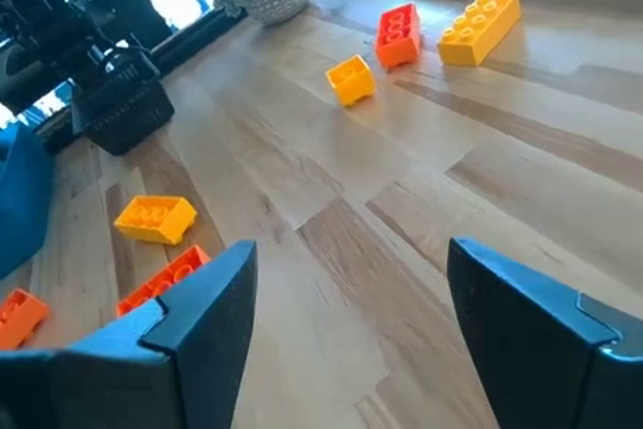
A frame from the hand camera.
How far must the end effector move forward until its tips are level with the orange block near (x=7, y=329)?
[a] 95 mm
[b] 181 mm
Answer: b
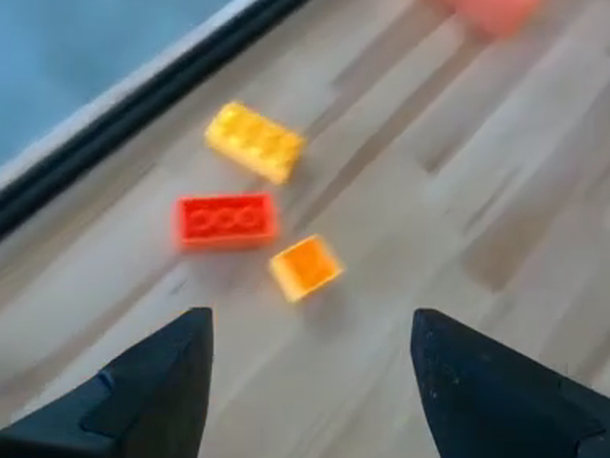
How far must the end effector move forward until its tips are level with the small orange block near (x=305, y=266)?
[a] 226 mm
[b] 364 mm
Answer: a
